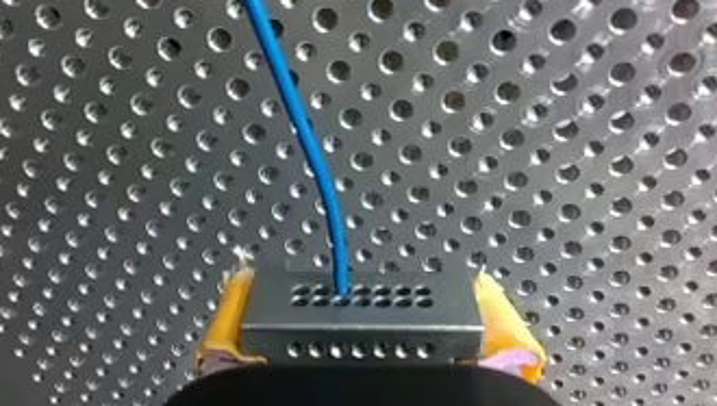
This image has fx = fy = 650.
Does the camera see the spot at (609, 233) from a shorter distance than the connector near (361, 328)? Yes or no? No.
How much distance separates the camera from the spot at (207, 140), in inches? 10.7 in.
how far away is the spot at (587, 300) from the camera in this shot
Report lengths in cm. 30.5 cm.
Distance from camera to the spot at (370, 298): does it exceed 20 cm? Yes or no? No.
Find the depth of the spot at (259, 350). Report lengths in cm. 10.8 cm.
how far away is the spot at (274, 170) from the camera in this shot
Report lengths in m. 0.278 m.
